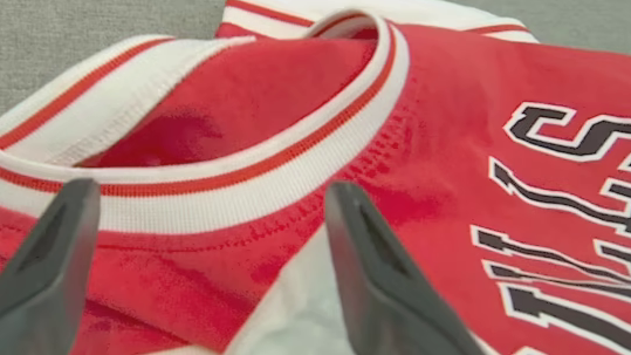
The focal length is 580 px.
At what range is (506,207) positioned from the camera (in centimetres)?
20.9

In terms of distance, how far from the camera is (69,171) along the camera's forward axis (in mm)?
133

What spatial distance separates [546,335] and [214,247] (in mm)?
87

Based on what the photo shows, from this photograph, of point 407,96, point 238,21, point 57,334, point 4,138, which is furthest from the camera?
point 238,21

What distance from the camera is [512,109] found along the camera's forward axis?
239 millimetres

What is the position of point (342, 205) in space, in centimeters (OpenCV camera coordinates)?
(0.4, 0.5, 9.9)

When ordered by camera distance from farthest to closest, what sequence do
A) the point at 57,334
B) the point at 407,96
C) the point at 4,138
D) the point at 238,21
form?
the point at 238,21
the point at 407,96
the point at 4,138
the point at 57,334

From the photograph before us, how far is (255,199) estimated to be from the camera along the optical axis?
14.7 centimetres

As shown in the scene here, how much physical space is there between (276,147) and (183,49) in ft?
0.112

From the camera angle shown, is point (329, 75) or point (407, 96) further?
point (407, 96)

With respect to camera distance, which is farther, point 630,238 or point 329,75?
point 630,238

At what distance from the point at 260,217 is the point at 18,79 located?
0.110 meters

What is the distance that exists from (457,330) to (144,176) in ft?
0.288

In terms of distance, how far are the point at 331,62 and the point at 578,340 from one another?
95 millimetres

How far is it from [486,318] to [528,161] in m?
0.087

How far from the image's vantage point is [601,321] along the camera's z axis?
16.7cm

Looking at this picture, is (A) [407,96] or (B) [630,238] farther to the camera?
(B) [630,238]

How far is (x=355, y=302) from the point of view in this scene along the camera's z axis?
9.2 cm

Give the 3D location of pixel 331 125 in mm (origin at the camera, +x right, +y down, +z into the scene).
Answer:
(4, -13, 152)

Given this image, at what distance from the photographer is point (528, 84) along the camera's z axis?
24.5 centimetres

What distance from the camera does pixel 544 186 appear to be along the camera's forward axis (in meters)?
0.222

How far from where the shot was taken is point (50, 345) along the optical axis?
74 mm

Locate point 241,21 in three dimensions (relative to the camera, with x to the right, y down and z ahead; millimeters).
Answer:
(-28, -59, 214)
